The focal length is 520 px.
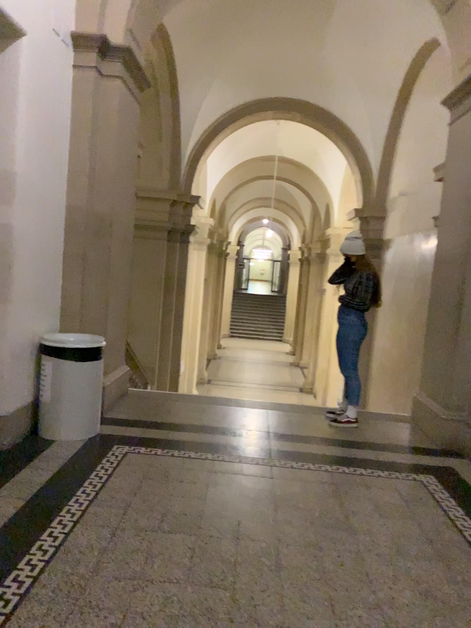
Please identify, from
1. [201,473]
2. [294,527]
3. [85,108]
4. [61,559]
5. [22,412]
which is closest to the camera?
[61,559]

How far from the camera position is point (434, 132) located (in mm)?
4871

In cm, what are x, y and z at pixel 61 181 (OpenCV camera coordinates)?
(-136, -98, 406)

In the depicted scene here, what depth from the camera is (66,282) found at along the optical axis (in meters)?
4.20

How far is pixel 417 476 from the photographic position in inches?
140

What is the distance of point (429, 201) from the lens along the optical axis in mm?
4859

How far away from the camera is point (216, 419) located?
448 cm

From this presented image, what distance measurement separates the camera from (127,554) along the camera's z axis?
91.9 inches

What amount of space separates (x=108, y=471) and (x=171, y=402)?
65.0 inches

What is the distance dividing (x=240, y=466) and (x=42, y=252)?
2096 millimetres

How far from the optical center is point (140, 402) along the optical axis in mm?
4746

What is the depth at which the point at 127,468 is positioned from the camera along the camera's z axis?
3.28 metres

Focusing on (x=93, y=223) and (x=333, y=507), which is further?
(x=93, y=223)

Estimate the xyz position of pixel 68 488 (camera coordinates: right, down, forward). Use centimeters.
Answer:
(-94, 103, 294)

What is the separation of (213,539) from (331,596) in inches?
24.5

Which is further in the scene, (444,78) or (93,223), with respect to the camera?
(444,78)

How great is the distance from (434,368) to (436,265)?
91 cm

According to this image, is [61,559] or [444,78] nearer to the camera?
[61,559]

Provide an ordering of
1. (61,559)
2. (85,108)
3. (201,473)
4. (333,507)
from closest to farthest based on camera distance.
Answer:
(61,559)
(333,507)
(201,473)
(85,108)

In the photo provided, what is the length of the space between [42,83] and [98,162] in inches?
30.9

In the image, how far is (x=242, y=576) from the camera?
2238 millimetres

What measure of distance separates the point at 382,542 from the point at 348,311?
230cm

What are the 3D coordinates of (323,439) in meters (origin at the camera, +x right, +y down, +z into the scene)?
(0.72, 1.06, 4.18)
